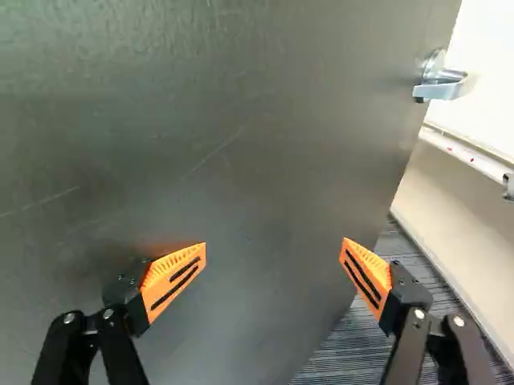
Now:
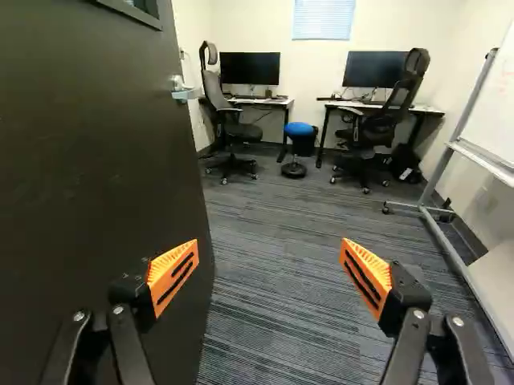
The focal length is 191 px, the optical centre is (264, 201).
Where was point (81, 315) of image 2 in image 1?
on the gripper
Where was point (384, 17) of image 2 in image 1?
out of view
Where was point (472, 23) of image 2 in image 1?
out of view
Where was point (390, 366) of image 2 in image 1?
on the gripper
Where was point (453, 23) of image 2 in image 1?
out of view
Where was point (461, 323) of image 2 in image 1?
on the gripper
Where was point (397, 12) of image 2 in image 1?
out of view
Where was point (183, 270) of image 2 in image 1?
on the gripper
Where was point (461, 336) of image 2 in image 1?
on the gripper
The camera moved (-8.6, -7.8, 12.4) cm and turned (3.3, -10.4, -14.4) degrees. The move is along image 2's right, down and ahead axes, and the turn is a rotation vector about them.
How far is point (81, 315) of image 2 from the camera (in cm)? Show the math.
Match in image 1: it moves with the camera, so can't triangulate
Depth by eye ~ 10.1 cm
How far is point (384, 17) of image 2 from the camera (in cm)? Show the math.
Match in image 1: out of view, so can't triangulate
Depth by eye ~ 211.3 cm
